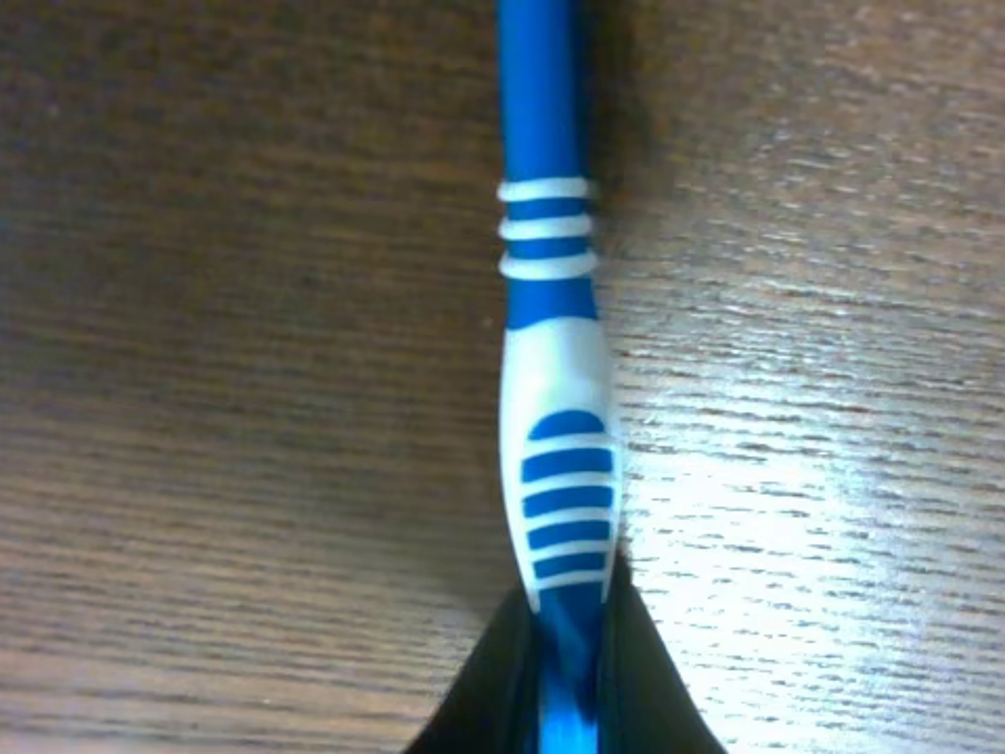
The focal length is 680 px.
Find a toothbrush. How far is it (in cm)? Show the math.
Location: (560, 430)
Endpoints: (502, 379), (607, 373)
Apparent size = sqrt((607 - 502)**2 + (379 - 373)**2) = 105 px
True size ~ 1.2 cm
Depth = focal length * true size / apparent size = 680 * 1.2 / 105 = 7.8 cm
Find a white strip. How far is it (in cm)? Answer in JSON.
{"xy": [537, 189], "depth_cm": 6.7}
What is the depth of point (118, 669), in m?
0.099
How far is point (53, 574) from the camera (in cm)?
9.2
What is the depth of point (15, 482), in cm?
8.5
